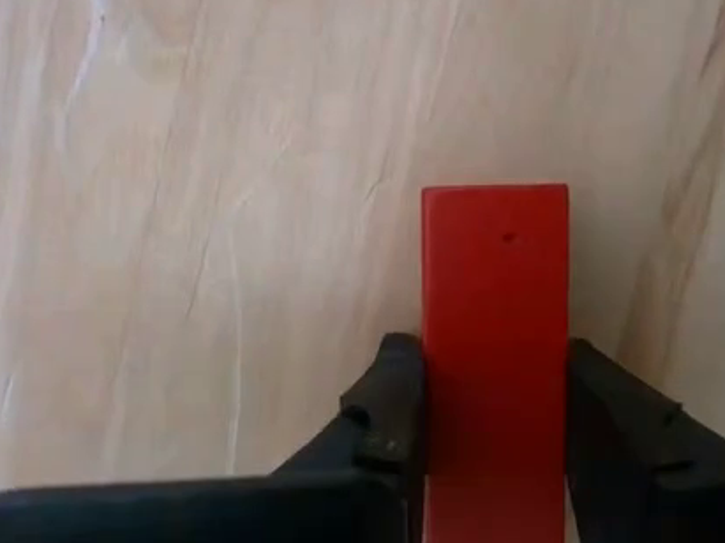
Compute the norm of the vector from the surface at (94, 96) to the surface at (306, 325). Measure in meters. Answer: 0.054
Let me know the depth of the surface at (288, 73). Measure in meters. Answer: 0.100
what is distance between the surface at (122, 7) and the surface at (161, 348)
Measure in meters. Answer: 0.059
